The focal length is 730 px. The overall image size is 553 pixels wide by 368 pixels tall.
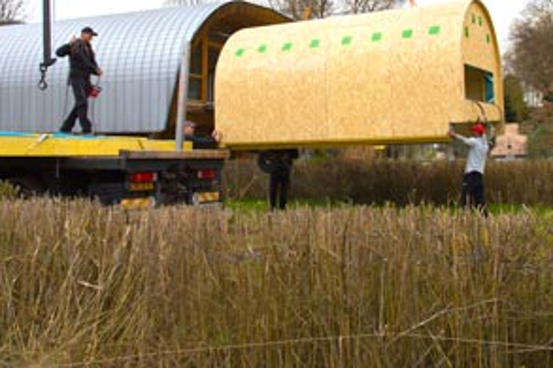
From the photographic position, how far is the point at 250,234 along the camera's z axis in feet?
14.7

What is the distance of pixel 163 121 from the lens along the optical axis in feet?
43.5

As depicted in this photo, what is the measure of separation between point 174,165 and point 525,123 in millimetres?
31717

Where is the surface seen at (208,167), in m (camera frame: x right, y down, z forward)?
(-0.88, -0.25, 9.79)

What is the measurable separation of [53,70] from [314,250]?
1148 centimetres

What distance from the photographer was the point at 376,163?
49.7ft

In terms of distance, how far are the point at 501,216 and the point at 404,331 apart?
0.87 m

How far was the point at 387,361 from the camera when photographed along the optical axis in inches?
150

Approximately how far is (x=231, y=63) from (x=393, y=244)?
25.4ft

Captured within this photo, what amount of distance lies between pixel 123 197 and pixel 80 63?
2428 millimetres

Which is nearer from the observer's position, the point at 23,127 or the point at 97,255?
the point at 97,255

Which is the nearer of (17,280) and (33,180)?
(17,280)

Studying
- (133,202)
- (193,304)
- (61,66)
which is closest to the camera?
(193,304)

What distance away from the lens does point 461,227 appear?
3966 mm

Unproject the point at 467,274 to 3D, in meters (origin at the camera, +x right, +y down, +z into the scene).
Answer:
(0.98, 0.46, 3.76)

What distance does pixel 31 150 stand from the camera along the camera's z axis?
8131 mm

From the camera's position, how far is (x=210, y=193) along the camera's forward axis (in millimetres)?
9809

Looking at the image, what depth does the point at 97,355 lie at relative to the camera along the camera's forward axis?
476 cm

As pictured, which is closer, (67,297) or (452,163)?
(67,297)

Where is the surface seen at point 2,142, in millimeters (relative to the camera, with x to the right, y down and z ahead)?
(-2851, -466, 7964)

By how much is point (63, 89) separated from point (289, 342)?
11449 mm

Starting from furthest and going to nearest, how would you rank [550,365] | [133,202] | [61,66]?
1. [61,66]
2. [133,202]
3. [550,365]

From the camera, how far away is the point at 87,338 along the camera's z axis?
4.84m
